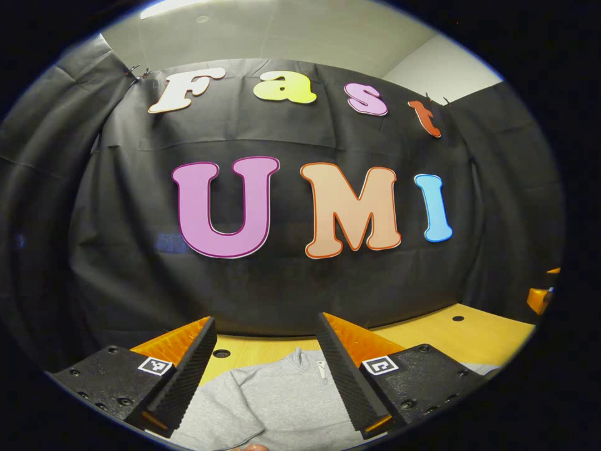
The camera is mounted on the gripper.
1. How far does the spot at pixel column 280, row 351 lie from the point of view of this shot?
Around 18.5 in
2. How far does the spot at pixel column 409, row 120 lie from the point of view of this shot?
Around 25.8 in
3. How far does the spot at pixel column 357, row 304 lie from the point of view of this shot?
Around 22.4 in
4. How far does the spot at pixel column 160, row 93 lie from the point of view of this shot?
Around 19.7 in
